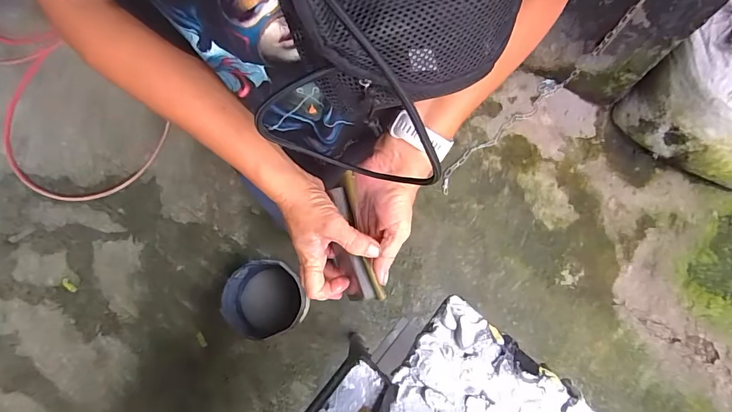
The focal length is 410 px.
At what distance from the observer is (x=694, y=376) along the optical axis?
129.3cm

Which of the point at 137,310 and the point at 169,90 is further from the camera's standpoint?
the point at 137,310

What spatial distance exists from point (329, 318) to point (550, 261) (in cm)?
75.4

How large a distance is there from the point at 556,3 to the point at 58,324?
1643 mm

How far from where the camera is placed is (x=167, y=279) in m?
1.392

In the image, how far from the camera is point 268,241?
1400 mm

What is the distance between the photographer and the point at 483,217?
4.632ft

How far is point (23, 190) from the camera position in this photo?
57.86 inches

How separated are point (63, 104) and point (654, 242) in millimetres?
2141

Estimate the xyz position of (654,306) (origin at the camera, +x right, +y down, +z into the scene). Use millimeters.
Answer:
(939, 328, 1343)

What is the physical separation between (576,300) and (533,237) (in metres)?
0.240

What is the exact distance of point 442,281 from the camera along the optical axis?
1.371 meters

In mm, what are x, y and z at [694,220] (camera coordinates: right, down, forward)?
(1096, 48, 1378)

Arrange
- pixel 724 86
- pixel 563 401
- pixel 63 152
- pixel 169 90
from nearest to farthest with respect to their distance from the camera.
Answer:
pixel 169 90 → pixel 563 401 → pixel 724 86 → pixel 63 152

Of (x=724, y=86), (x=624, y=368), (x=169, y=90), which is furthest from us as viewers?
(x=624, y=368)

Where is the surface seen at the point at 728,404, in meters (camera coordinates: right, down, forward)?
(1.105, 0.605, 1.257)

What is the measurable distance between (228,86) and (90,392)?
1.370m

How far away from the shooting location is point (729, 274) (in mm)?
1342

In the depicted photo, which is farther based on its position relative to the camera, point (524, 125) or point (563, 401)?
point (524, 125)

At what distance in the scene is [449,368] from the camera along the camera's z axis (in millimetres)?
495

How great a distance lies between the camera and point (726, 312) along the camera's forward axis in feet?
4.329

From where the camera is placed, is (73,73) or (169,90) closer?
(169,90)

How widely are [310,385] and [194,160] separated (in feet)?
2.852
